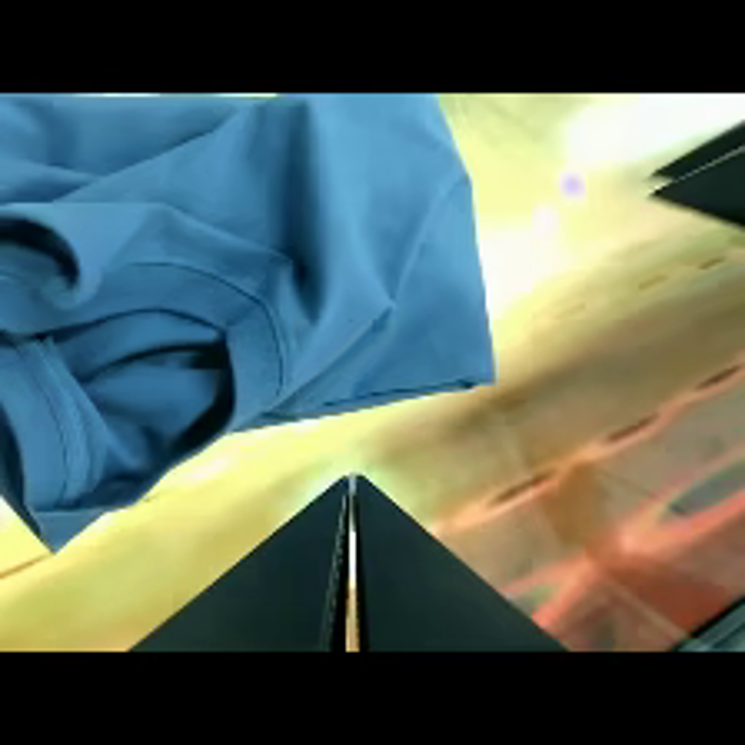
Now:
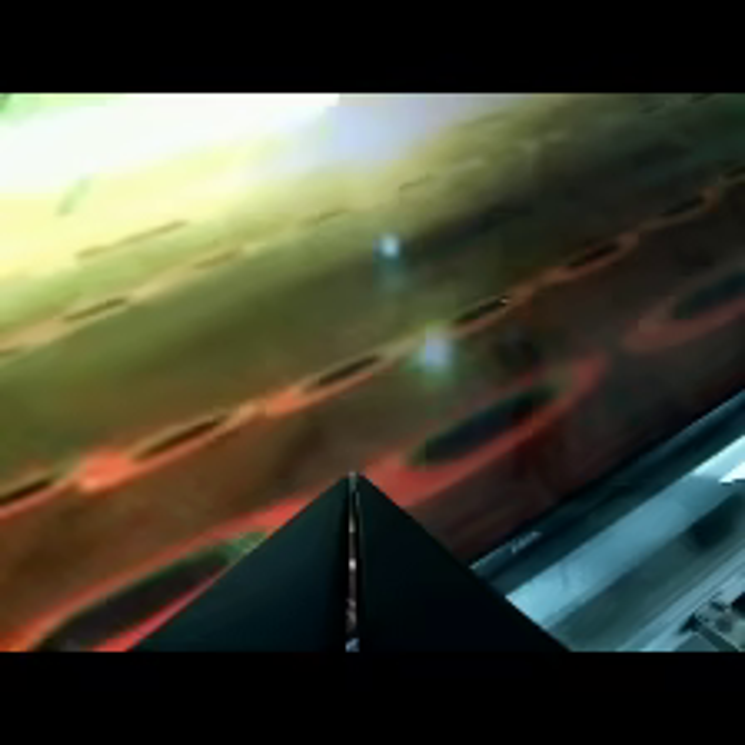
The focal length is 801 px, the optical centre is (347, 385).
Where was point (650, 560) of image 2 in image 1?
out of view
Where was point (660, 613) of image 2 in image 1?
out of view
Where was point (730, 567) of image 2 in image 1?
out of view
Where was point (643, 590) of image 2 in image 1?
out of view
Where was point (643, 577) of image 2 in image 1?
out of view
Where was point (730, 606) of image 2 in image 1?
out of view
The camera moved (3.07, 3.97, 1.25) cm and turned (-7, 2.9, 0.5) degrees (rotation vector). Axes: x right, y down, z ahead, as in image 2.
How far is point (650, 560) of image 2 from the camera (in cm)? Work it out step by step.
Same point in image 1: out of view, so can't triangulate
Depth ≈ 62.5 cm
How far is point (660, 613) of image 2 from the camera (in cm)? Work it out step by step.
Same point in image 1: out of view, so can't triangulate
Depth ≈ 62.6 cm
